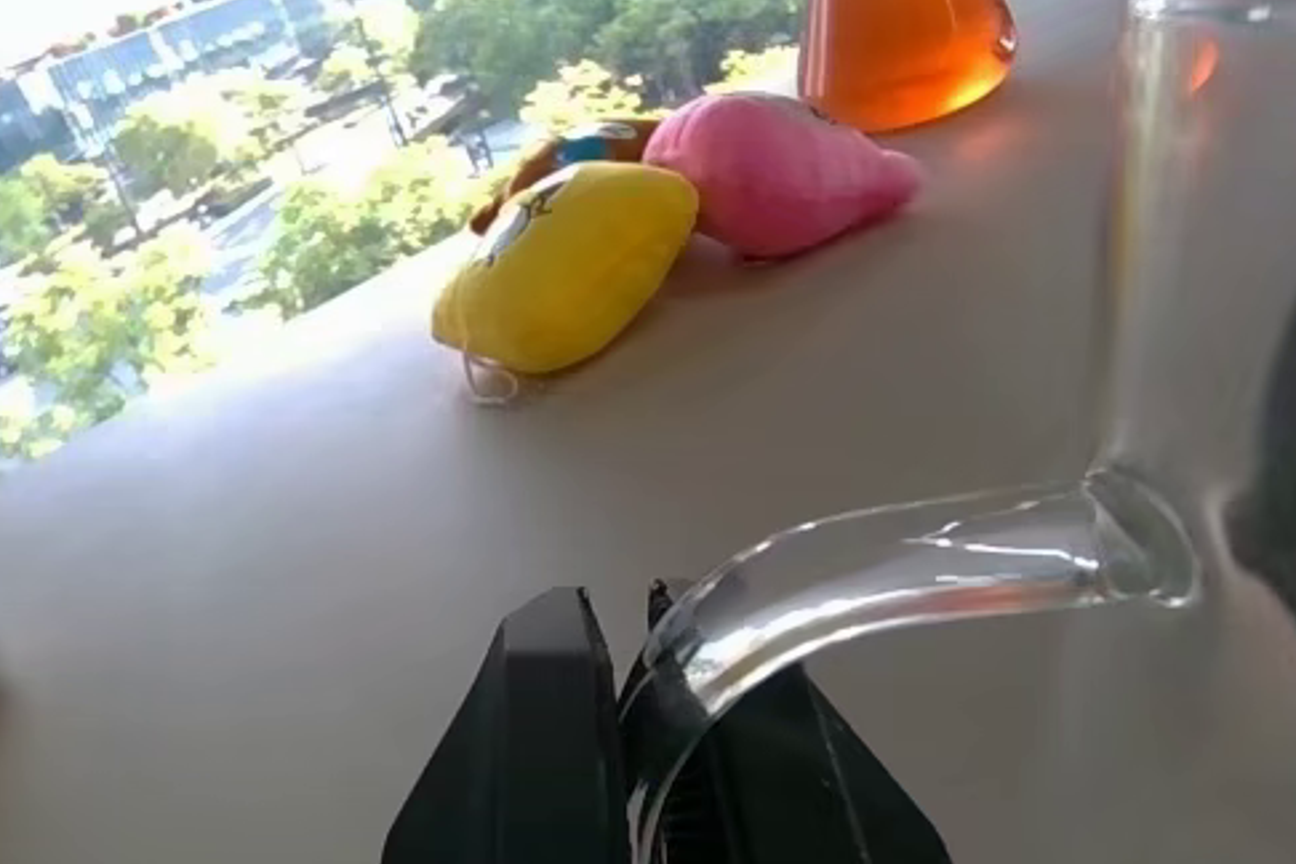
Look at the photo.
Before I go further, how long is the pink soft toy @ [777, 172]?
8.0 cm
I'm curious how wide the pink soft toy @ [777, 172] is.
5.5 cm
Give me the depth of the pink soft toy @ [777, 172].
37.1 cm
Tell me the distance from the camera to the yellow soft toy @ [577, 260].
35.8 cm
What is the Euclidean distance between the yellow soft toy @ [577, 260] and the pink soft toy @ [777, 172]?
7.9 cm
